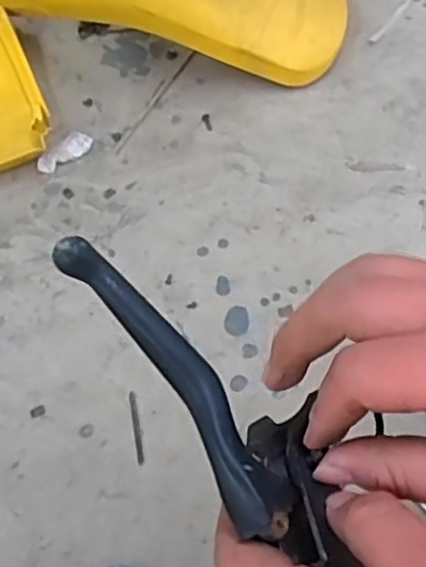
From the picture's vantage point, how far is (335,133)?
102.5cm

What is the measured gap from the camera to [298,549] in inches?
10.01

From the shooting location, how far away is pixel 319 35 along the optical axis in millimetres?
1071

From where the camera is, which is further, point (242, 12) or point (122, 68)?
point (122, 68)

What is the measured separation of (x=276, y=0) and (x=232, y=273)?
1.427 feet

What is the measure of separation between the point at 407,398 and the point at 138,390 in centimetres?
66.6

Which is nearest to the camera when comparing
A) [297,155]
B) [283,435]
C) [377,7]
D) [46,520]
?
[283,435]

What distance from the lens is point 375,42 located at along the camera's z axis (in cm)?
110.9

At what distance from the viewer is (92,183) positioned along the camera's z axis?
40.99 inches

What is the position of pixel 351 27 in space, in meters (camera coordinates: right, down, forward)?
(0.227, -0.416, 1.106)

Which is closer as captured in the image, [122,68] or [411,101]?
[411,101]

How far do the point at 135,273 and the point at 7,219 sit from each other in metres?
0.206

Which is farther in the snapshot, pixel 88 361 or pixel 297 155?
pixel 297 155

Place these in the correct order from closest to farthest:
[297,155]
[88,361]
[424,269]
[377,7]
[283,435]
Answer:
[424,269]
[283,435]
[88,361]
[297,155]
[377,7]

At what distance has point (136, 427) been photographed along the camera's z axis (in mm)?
831

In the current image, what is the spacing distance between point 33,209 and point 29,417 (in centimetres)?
33.4

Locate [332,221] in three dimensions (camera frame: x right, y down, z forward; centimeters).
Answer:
(17.0, -8.7, 94.4)

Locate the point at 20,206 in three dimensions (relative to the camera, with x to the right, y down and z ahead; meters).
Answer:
(-0.277, -0.110, 1.043)

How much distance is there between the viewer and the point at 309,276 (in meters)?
0.910

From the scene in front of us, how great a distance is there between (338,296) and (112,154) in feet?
2.867

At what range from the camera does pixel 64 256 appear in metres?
0.251

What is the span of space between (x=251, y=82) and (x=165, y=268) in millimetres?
349

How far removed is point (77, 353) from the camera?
34.72 inches
